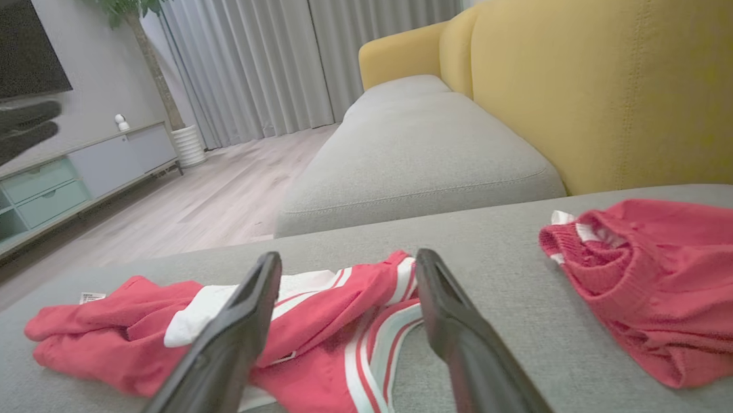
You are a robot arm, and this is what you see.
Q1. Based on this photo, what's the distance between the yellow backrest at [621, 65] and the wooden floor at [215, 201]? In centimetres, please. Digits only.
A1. 202.6

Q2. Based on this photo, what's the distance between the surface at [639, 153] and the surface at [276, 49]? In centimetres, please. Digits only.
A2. 375.1

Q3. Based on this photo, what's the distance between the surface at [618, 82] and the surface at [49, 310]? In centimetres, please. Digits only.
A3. 76.9

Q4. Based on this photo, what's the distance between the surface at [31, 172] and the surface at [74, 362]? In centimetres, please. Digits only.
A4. 226.2

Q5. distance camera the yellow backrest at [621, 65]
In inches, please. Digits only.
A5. 18.9

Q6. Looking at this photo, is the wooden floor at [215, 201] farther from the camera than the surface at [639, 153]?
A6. Yes

